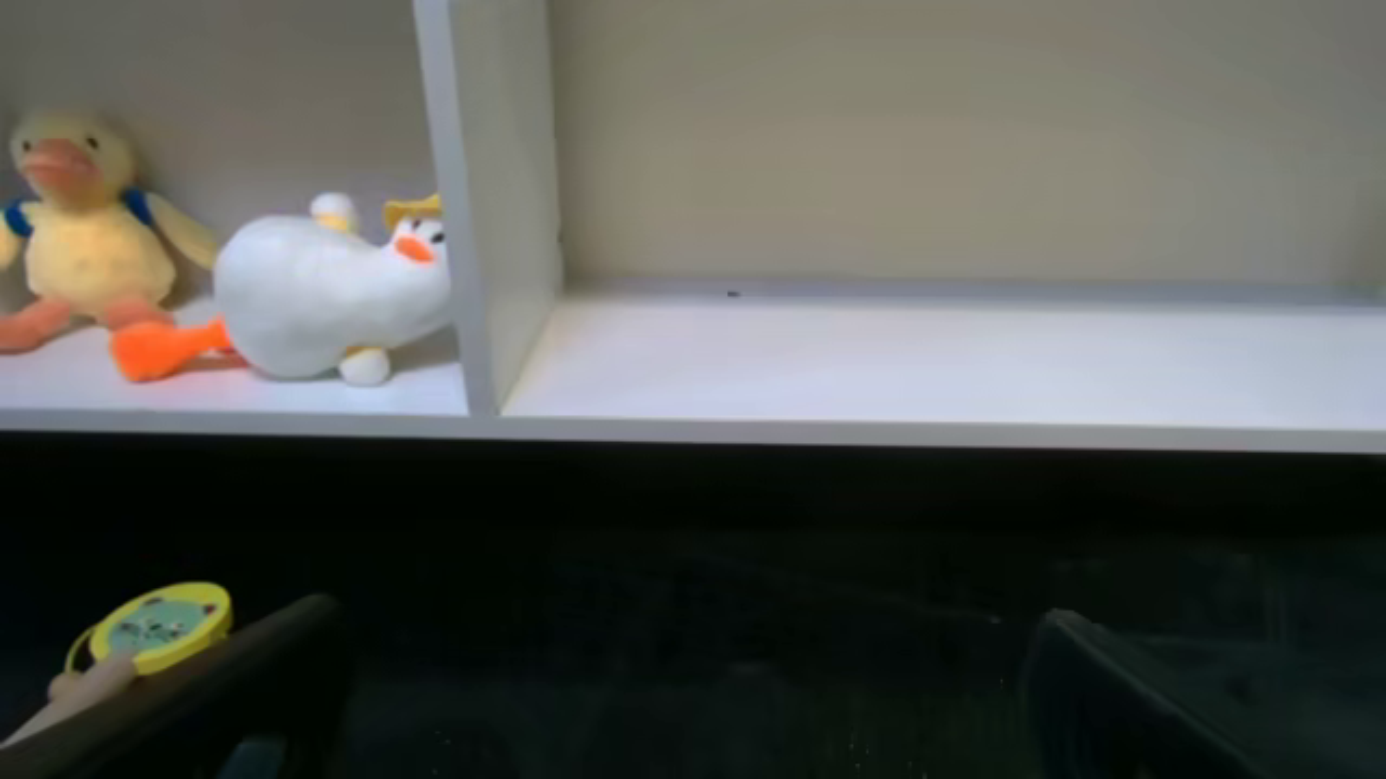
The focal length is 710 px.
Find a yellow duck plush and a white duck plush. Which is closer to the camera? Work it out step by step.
Yellow duck plush: pixel (98, 260), depth ~ 36.0 cm
White duck plush: pixel (330, 299), depth ~ 30.0 cm
Comparison: 30.0 < 36.0
Closer: white duck plush
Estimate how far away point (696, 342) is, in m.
0.386
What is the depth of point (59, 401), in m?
0.316
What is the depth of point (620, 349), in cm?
37.5
